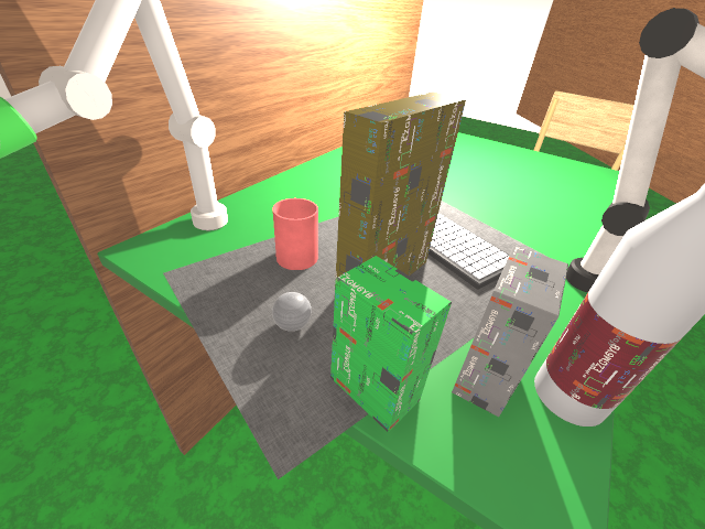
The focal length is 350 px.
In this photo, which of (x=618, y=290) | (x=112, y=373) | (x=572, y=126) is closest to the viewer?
(x=618, y=290)

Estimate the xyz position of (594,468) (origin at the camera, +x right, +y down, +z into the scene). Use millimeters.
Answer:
(270, 228, 394)

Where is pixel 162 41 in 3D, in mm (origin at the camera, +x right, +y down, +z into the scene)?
(-276, -324, 514)

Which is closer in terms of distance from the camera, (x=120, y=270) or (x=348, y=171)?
(x=348, y=171)

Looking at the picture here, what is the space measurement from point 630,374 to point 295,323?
15.39 inches

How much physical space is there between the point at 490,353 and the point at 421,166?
26.2cm

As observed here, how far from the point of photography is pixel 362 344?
373 mm

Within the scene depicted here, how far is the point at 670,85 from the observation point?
47.5 centimetres

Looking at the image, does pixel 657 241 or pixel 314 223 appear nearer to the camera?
pixel 657 241

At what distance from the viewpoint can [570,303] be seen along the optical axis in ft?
2.02

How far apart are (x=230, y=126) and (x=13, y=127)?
430 mm

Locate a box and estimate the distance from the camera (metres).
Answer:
(512, 328), 0.362 metres

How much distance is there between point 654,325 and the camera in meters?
0.33

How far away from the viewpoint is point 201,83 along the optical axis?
2.233 ft

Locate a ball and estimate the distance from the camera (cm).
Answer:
[291,311], 48.7 cm

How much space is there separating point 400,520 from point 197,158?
1.06 metres

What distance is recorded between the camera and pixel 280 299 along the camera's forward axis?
0.50 metres

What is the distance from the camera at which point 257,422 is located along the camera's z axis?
40.9cm

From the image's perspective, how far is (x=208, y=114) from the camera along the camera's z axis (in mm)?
719
